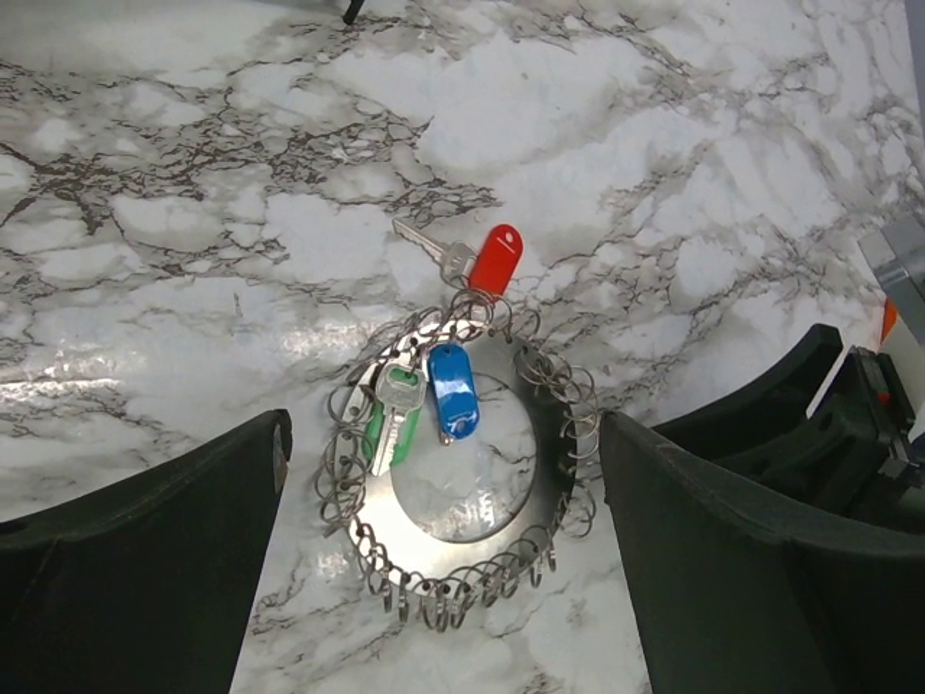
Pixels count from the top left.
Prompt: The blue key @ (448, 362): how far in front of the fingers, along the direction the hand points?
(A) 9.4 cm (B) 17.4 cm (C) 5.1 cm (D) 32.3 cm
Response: (A)

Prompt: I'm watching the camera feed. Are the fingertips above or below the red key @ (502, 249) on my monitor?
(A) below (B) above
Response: (A)

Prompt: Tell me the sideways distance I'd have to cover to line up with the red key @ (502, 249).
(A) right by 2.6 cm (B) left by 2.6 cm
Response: (A)

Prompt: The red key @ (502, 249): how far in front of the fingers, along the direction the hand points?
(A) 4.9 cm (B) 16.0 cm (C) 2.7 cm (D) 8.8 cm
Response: (B)

